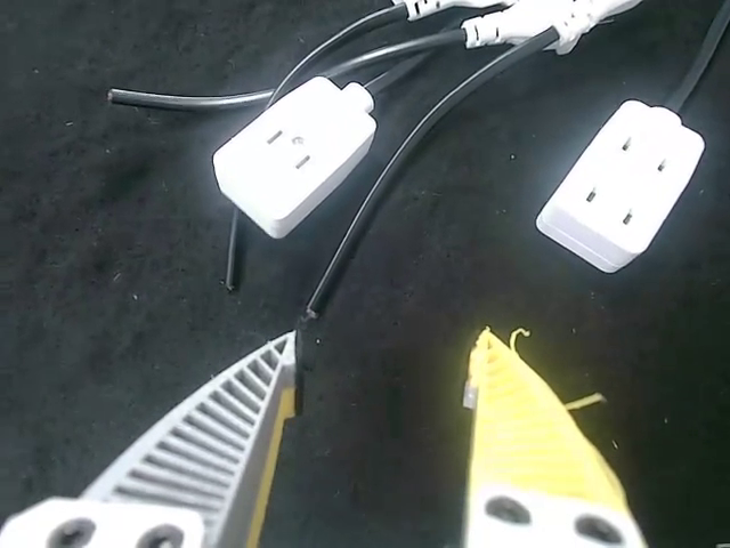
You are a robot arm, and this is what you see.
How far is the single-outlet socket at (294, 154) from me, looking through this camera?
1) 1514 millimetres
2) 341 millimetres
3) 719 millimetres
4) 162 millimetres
4)
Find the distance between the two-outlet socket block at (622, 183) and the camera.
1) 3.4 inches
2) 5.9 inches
2)
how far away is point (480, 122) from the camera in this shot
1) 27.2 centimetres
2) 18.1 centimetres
2)
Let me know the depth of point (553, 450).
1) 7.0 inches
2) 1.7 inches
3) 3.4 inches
3)
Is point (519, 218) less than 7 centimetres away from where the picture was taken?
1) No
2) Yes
1)
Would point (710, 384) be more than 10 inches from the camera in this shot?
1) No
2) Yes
1)
